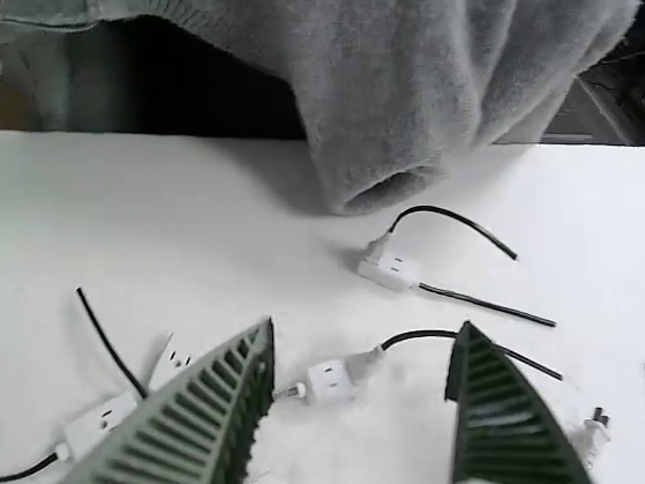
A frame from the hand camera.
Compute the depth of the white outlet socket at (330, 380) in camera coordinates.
Close to 400 mm.
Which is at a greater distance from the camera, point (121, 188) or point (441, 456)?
Point (121, 188) is farther.
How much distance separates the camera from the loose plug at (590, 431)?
About 420 mm from the camera.
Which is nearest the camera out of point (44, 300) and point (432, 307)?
Point (44, 300) sits closer.
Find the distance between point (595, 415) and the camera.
Approximately 430 mm.
